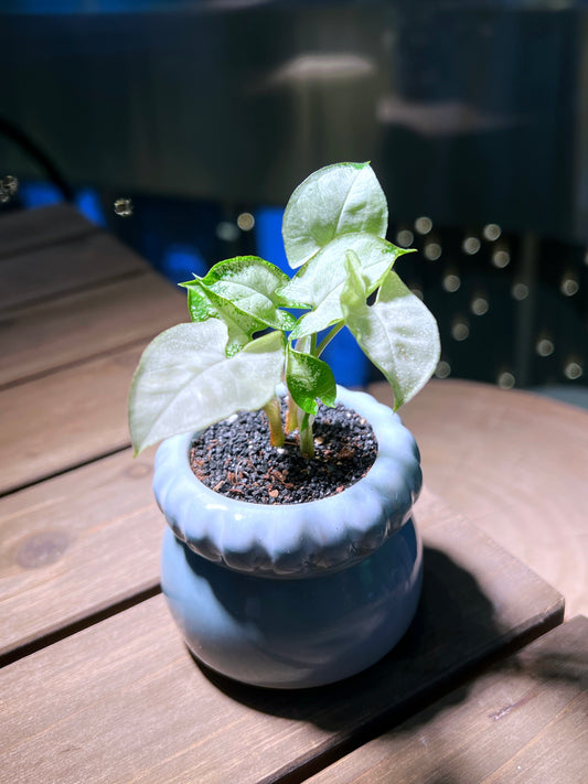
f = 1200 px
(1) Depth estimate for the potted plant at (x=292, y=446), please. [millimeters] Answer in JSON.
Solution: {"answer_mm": 409}
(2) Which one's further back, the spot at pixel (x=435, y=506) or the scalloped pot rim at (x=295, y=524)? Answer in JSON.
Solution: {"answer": "spot at pixel (x=435, y=506)"}
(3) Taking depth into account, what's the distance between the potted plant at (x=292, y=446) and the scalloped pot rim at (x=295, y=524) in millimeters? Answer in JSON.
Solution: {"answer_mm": 44}
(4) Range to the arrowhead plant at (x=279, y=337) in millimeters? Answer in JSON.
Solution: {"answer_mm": 370}
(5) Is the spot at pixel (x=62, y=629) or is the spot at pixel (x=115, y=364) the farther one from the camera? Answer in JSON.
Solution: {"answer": "spot at pixel (x=115, y=364)"}
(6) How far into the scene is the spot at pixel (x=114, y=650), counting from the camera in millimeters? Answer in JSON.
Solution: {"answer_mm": 425}
